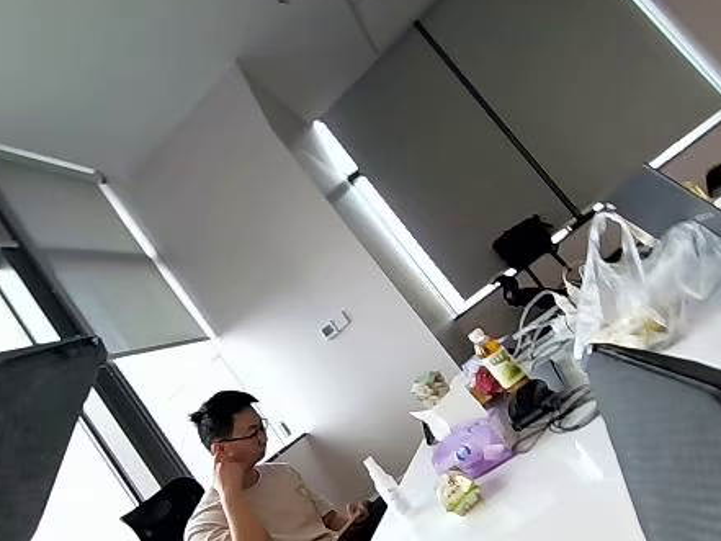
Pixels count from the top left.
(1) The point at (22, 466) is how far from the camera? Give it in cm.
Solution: Around 6.6 cm.
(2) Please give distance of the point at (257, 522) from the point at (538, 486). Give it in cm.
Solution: Around 96.1 cm.
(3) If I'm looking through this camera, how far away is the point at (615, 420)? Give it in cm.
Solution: Around 8.0 cm.
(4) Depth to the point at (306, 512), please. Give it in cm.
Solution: Around 140.5 cm.
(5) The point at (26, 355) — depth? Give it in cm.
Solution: Around 7.2 cm.
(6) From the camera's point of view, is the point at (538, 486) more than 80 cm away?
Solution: No.
